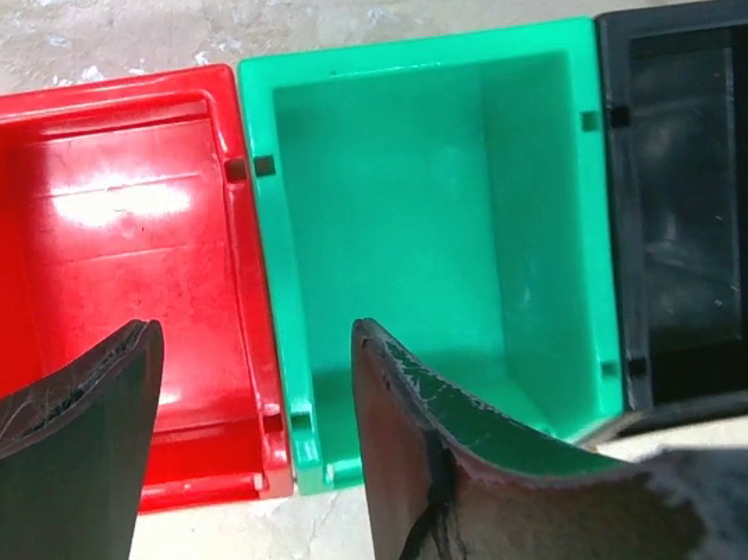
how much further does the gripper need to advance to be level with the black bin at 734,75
~15.8 centimetres
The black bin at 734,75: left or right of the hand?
Right
